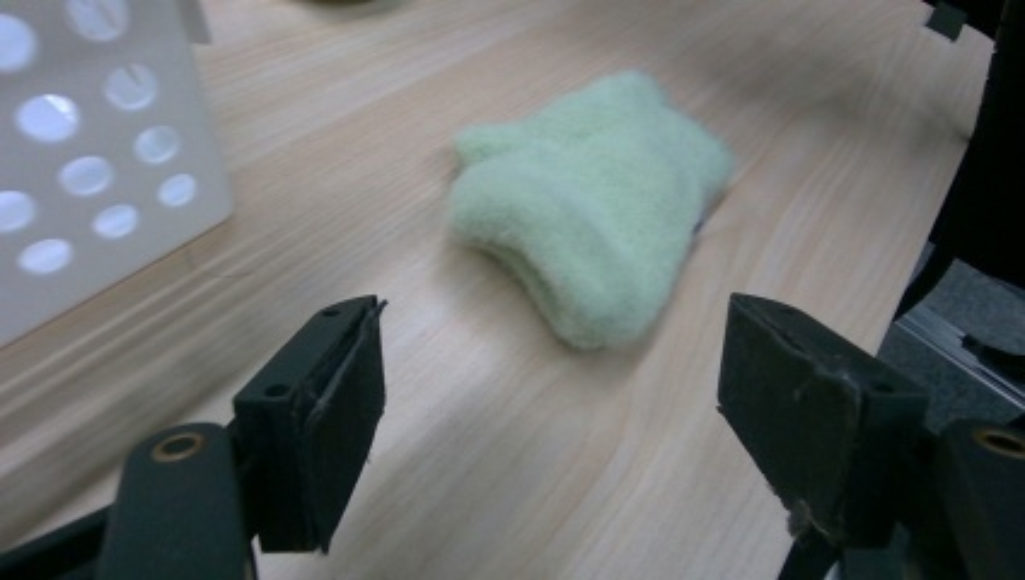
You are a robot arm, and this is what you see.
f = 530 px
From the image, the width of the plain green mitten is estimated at 76 mm.
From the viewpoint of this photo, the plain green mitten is 155 mm away.
